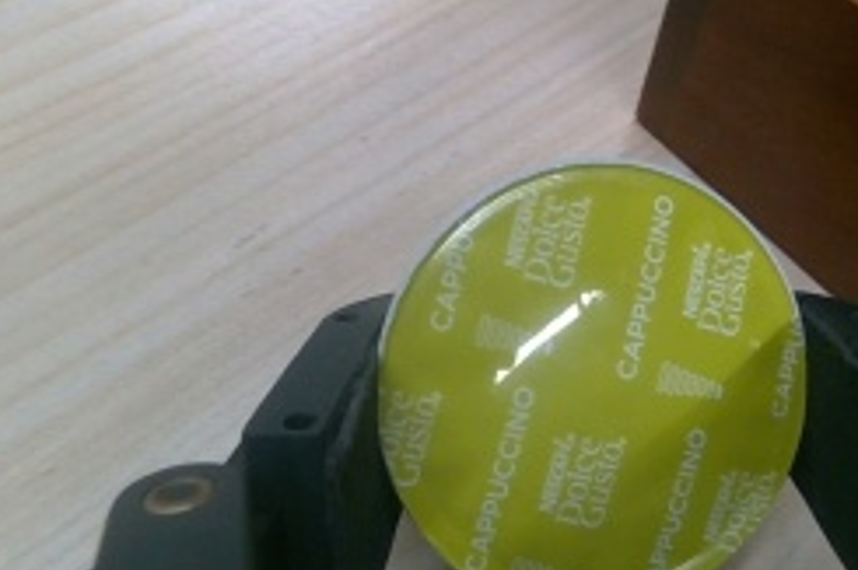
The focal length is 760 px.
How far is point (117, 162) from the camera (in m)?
0.14
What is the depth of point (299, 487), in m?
0.07
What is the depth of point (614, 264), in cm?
8.0
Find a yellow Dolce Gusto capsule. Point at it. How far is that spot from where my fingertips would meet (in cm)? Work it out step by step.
Where the fingertips would meet: at (590, 355), depth: about 11.4 cm
Yellow Dolce Gusto capsule: at (590, 410), depth: about 7.8 cm
Forward = object depth - fingertip depth = 7.8 - 11.4 = -3.6 cm
Right of the fingertips: about -0.3 cm
Down from the fingertips: about 0.3 cm
Total distance = sqrt(forward^2 + right^2 + down^2) = sqrt((-3.6)^2 + (-0.3)^2 + 0.3^2) = 3.6 cm
